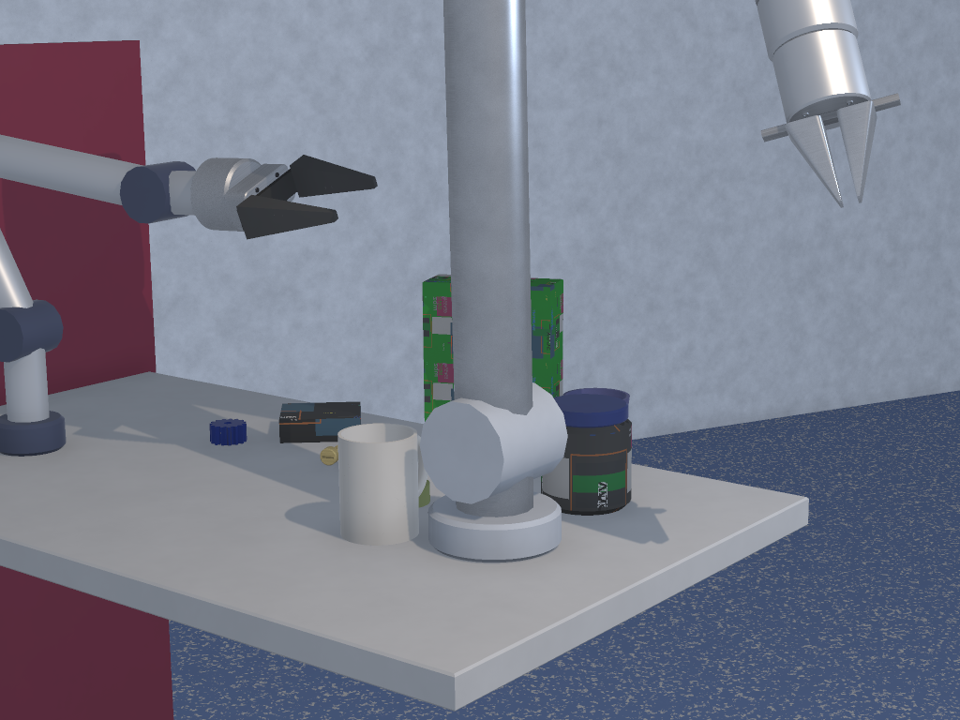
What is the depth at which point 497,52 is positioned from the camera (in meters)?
1.409

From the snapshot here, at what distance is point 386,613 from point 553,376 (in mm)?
446

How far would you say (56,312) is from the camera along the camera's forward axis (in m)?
1.852

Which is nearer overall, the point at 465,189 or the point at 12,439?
the point at 465,189

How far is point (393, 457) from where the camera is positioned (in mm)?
1510

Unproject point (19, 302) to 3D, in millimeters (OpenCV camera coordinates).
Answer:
(-501, -63, 1822)

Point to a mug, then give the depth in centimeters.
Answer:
(380, 483), 151.2 centimeters

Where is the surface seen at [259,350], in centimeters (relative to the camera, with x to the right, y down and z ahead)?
(-61.0, -2.7, 463.3)

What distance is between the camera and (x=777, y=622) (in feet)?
12.226

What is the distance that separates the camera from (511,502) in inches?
58.62

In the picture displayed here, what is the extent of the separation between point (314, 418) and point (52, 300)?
444mm

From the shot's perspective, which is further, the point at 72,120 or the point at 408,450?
the point at 72,120

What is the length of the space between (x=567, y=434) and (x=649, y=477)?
0.582 ft

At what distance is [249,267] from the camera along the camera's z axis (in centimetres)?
457.6

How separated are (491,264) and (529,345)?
0.281 feet

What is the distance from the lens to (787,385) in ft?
18.153

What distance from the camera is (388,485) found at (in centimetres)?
151.4

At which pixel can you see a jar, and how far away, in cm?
[592,457], 158.9 cm

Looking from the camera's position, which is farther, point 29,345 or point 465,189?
point 29,345
